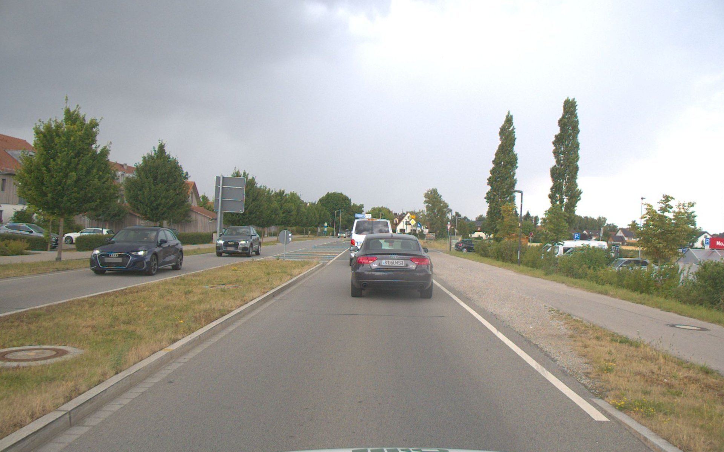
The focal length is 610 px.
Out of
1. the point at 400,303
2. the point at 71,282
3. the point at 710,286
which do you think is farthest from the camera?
the point at 710,286

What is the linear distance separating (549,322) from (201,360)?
22.4 ft

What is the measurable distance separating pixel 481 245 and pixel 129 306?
153ft

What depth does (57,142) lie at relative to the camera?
2715 cm

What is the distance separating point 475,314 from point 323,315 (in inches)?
110

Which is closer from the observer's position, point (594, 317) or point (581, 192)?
point (594, 317)

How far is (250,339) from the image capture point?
8.23m

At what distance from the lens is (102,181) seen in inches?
1093

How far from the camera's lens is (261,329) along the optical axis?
9027mm

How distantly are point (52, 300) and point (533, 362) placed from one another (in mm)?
9622

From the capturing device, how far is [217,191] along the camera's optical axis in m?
51.2

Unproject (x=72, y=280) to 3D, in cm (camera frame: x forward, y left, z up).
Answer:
(1674, 791, -142)

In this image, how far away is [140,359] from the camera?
639 cm

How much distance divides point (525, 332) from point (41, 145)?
24430 mm

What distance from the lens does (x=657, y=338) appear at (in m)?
9.75

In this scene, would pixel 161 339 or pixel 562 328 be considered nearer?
pixel 161 339

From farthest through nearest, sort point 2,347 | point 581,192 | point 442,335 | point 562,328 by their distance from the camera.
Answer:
1. point 581,192
2. point 562,328
3. point 442,335
4. point 2,347

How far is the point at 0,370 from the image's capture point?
604cm

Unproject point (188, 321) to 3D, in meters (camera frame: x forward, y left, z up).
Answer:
(8.52, 2.41, -1.27)

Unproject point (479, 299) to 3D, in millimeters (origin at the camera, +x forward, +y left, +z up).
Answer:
(14363, -2778, -1663)

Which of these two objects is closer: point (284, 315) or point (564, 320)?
point (284, 315)

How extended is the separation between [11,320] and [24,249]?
28317 millimetres

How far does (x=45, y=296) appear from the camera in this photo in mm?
13065
